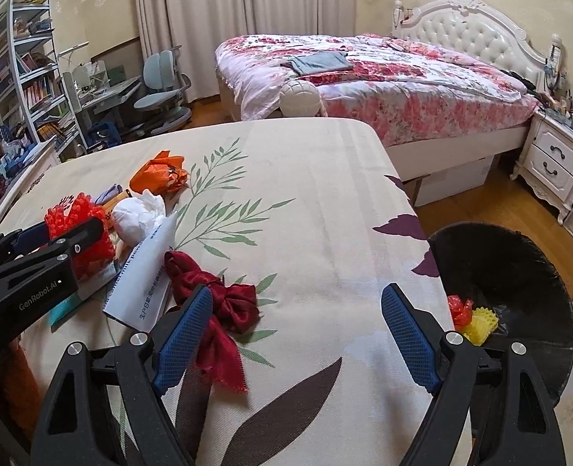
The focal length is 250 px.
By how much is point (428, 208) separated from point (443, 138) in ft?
1.343

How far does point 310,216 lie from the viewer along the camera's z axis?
0.648 feet

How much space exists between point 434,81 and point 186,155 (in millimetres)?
814

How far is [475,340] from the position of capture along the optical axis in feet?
0.745

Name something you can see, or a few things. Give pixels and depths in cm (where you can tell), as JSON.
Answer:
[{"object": "floral-cloth table", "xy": [317, 188], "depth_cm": 22.2}, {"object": "nightstand", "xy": [556, 159]}, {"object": "bed", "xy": [378, 78], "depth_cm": 57.6}, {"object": "dark red ribbon cloth", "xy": [224, 313], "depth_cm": 13.3}, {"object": "desk chair", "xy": [159, 82], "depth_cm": 185.9}, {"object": "black bag", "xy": [512, 269]}]

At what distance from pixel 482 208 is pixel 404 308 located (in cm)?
137.8

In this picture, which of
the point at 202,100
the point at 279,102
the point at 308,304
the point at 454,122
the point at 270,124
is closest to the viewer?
the point at 308,304

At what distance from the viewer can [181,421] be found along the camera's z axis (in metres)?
0.098

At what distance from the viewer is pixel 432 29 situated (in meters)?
1.467

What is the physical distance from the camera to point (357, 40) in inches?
65.69

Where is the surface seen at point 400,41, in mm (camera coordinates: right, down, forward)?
(859, -1460, 1353)

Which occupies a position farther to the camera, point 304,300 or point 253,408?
point 304,300

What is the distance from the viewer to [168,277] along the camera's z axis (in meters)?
0.150

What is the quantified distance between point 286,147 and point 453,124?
2.663 ft

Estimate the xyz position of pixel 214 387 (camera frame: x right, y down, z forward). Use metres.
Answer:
(-0.040, 0.084, 0.114)

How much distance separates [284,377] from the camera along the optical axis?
0.385 feet

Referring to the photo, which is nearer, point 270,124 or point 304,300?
point 304,300

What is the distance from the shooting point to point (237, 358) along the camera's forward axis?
113mm
